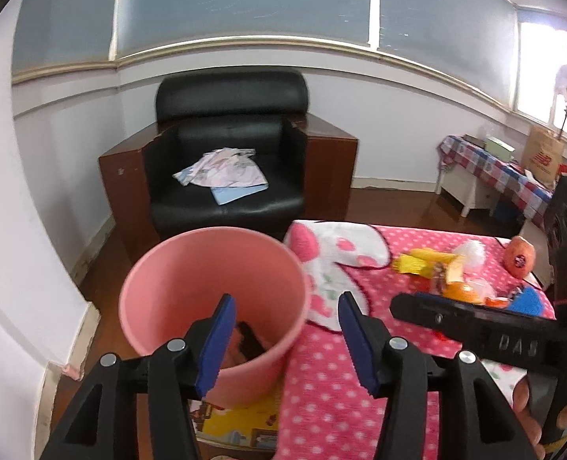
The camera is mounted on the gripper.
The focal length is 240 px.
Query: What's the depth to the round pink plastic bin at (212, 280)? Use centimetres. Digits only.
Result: 36.9
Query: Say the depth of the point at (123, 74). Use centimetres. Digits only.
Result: 99.9
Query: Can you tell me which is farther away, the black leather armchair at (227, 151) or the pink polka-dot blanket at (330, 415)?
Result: black leather armchair
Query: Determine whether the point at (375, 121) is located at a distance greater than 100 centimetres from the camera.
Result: Yep
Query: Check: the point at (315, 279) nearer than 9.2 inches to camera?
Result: Nope
